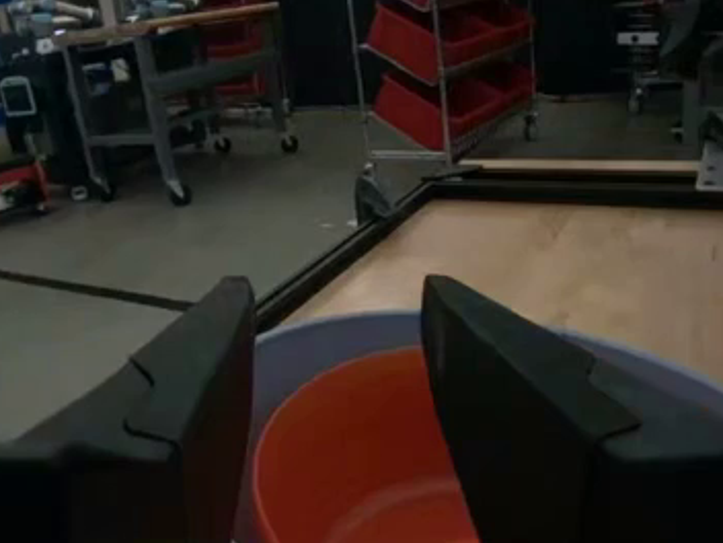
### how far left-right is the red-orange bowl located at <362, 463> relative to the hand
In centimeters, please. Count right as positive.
+1.4

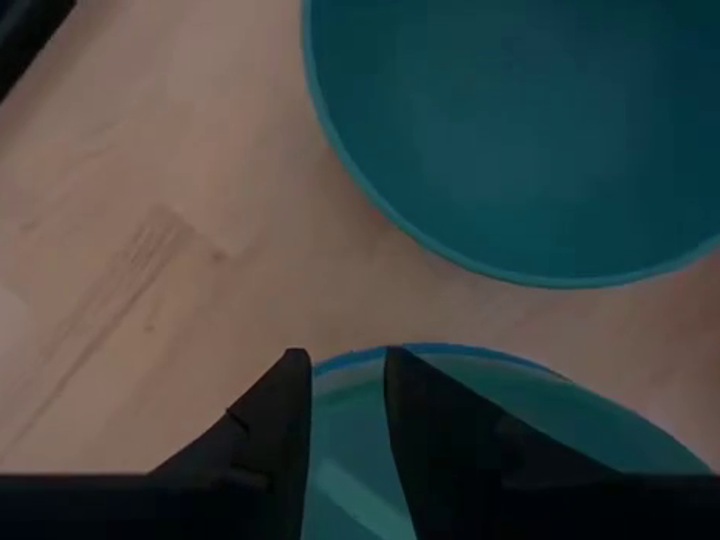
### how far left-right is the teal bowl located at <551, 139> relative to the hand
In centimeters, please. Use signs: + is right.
+8.5

